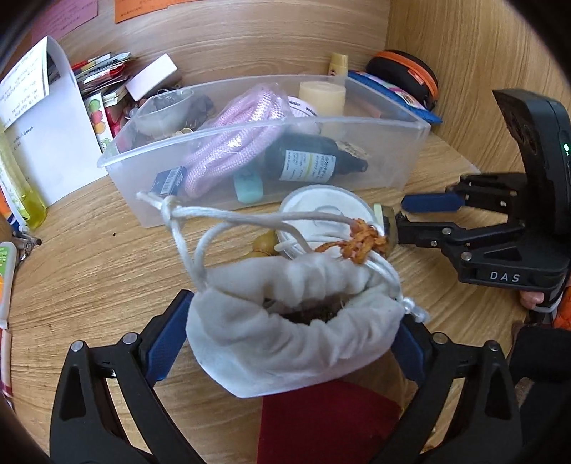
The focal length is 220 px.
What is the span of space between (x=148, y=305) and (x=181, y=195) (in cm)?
8.2

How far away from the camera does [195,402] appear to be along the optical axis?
0.282 feet

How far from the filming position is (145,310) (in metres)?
0.12

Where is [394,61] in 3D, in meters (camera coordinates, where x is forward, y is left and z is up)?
(0.274, -0.199, 0.309)

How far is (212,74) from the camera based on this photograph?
284mm

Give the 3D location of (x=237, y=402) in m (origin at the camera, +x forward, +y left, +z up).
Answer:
(0.089, 0.026, -0.092)

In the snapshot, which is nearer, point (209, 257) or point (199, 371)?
point (199, 371)

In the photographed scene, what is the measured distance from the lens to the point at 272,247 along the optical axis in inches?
5.38

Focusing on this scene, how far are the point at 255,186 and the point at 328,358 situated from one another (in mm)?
129

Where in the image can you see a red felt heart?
[328, 428]

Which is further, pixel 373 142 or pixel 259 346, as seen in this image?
pixel 373 142

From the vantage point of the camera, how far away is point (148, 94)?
21.1 centimetres

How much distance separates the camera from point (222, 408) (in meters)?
0.09

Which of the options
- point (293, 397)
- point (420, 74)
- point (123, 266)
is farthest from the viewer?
point (420, 74)

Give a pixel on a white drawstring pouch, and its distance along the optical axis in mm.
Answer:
(293, 342), 67 mm

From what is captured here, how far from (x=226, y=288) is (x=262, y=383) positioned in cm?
3.8

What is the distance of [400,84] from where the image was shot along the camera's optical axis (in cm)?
28.6

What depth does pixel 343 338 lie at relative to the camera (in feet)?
0.23

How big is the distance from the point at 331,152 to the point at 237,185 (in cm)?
7.4
